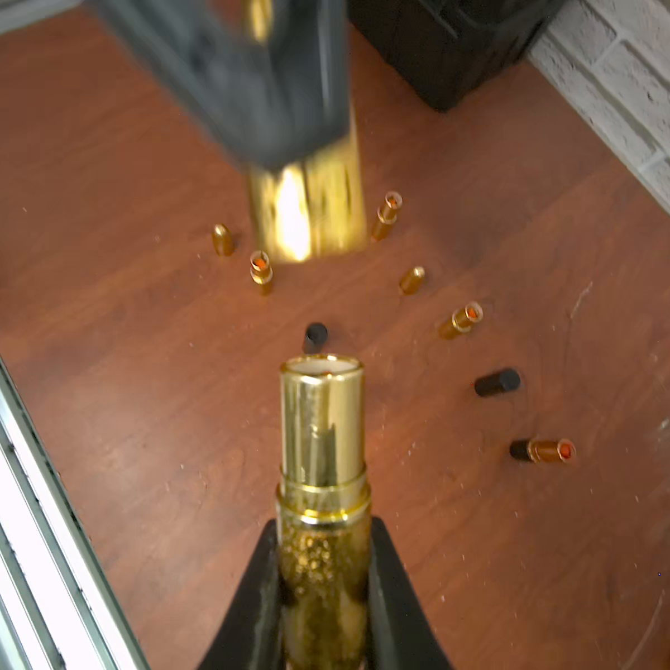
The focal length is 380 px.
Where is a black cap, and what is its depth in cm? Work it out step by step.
Location: (499, 382)
Edge pixels: (475, 390), (519, 376)
Size in the image = √((519 − 475)² + (390 − 376)²) = 46 px
Real size ≈ 4.4 cm
Distance from the camera = focal length × real size / size in the image = 380 × 4.4 / 46 = 36.3 cm
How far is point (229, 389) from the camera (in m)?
0.351
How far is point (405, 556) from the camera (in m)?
0.331
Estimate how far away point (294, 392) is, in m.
0.067
